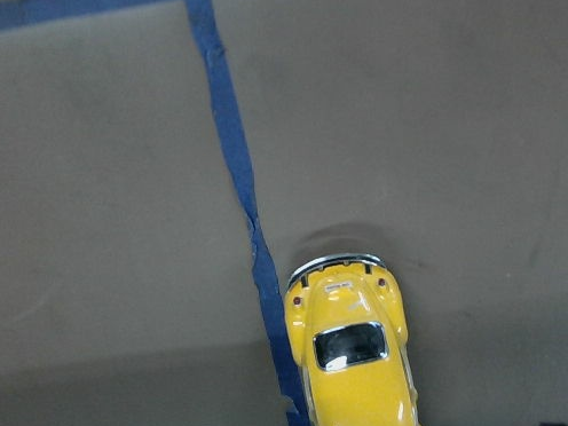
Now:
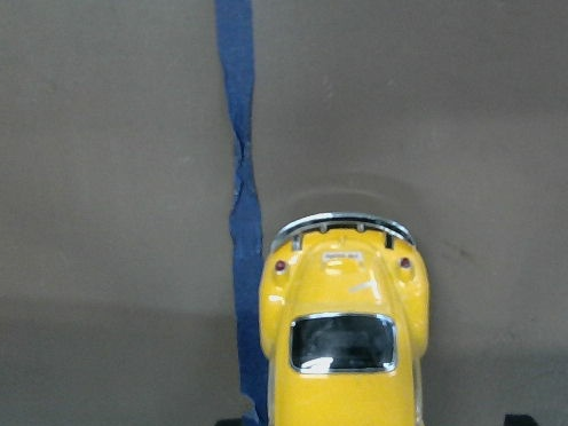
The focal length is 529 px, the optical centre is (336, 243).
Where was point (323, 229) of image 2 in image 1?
[321, 269]
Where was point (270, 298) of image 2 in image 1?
[294, 324]
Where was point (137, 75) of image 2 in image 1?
[171, 187]
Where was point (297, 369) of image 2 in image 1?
[323, 369]
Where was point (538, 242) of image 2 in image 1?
[471, 247]
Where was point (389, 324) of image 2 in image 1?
[378, 326]
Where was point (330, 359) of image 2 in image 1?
[344, 357]
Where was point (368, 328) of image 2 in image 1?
[365, 331]
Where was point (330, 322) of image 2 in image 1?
[338, 332]
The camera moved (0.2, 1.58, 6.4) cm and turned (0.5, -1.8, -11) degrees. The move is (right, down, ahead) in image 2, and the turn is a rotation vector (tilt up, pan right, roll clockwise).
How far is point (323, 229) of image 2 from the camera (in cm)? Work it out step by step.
Match in image 1: (321, 269)
Lens distortion: small
Corrected for the turn = (321, 269) rotated by (-0.5, 1.8, 11) degrees = (332, 272)
Parallax in y = 272 - 229 = 43 px
Pixels from centre = 272 - 243 = 29 px
Depth = (focal length * move down - pixels from centre * move ahead) / parallax = (529 * 1.58 - 29 * 6.4) / 43 = (835.82 - 185.6) / 43 = 650.22 / 43 = 15.1 cm
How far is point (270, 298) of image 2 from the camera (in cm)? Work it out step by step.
Match in image 1: (294, 324)
Lens distortion: small
Corrected for the turn = (294, 324) rotated by (-0.5, 1.8, 11) degrees = (295, 321)
Parallax in x = 295 - 270 = 25 px
Pixels from centre = 295 - 336 = -41 px
Depth = (focal length * move right - pixels from centre * move ahead) / parallax = (529 * 0.2 - (-41) * 6.4) / 25 = (105.8 - (-262.4)) / 25 = 368.2 / 25 = 14.7 cm
